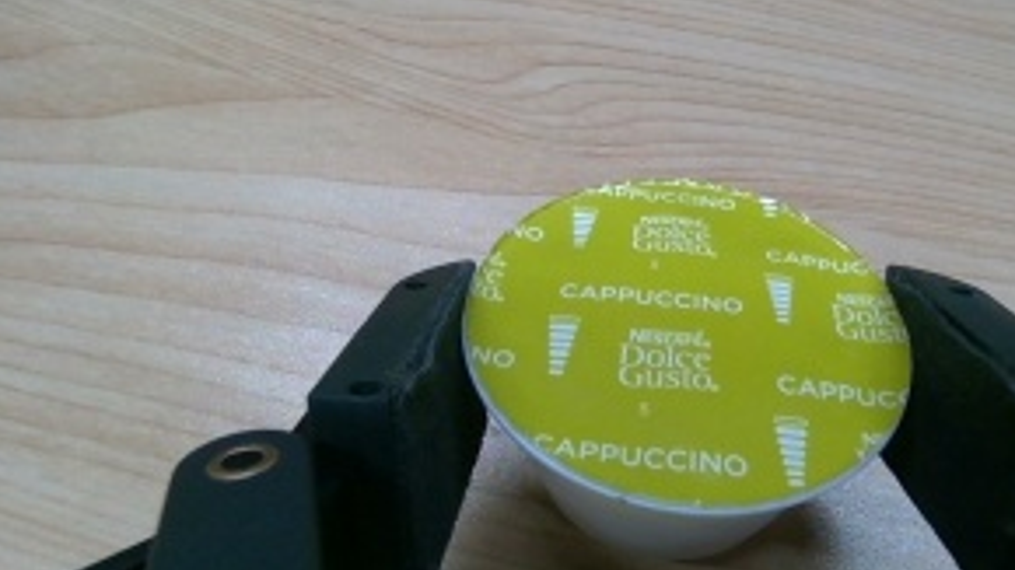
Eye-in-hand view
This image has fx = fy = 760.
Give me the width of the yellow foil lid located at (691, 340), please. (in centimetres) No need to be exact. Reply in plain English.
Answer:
roughly 5 cm
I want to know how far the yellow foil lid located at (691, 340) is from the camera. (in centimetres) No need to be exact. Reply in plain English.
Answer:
Roughly 8 cm from the viewpoint.
